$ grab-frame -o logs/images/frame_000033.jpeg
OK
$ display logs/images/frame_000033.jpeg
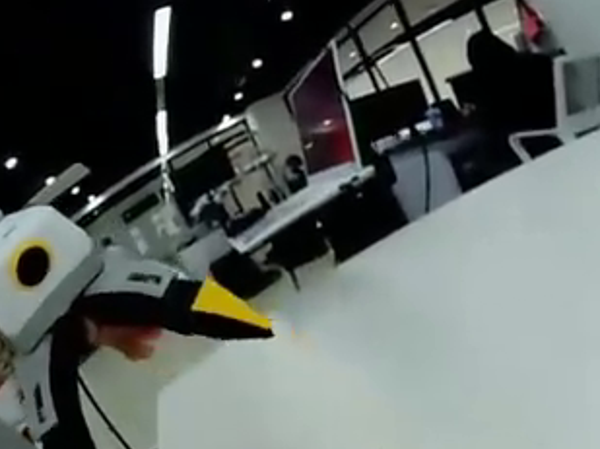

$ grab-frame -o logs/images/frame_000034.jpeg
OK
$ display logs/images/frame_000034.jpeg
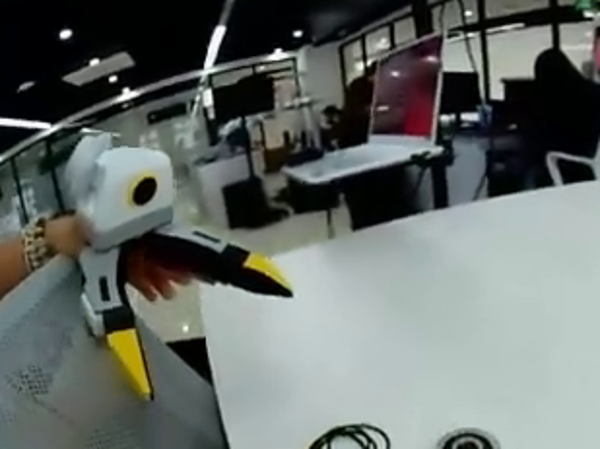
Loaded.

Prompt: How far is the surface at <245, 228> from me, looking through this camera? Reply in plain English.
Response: The camera is 3.69 meters from the surface at <245, 228>.

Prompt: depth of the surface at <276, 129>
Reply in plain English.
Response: I'd estimate 4.35 meters.

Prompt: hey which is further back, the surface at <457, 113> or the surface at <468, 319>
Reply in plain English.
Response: The surface at <457, 113>, by depth.

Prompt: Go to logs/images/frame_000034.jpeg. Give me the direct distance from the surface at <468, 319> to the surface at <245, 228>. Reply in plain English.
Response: Roughly 3.39 meters in a straight line.

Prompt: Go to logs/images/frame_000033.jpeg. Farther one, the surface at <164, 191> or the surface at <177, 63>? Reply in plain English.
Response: the surface at <164, 191>

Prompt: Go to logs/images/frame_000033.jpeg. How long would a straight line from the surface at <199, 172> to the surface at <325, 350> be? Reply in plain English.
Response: The distance is about 3.26 meters.

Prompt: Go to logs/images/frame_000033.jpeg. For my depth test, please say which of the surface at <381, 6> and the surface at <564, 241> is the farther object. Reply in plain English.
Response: The surface at <381, 6>, it's more distant.

